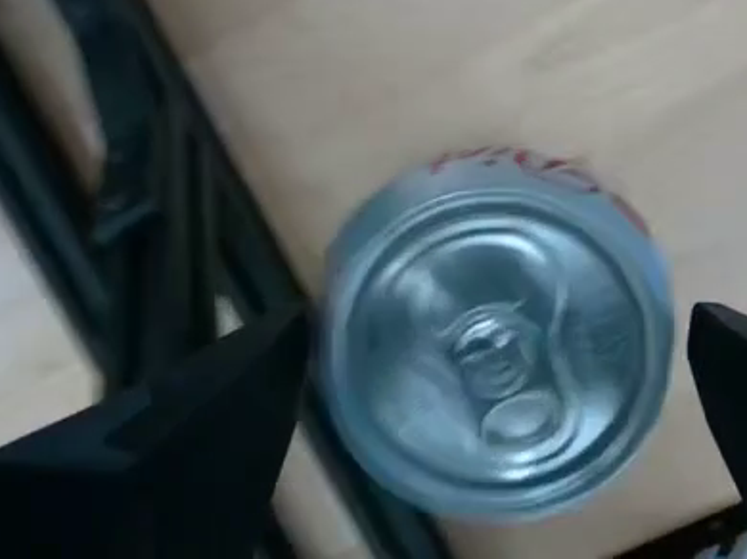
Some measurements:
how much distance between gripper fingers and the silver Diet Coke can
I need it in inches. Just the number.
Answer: 0.1
